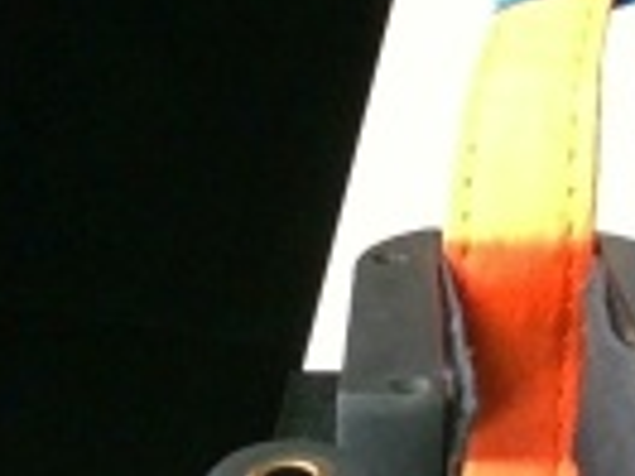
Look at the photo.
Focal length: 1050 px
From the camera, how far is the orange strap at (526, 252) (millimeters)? Approximately 107mm.
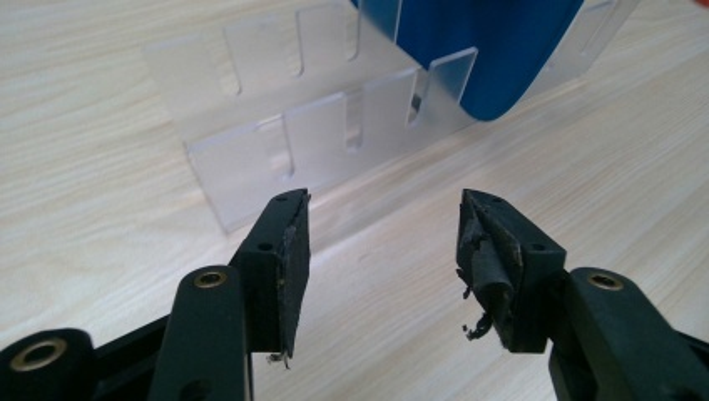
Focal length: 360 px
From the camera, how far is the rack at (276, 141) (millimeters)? Approximately 157mm.
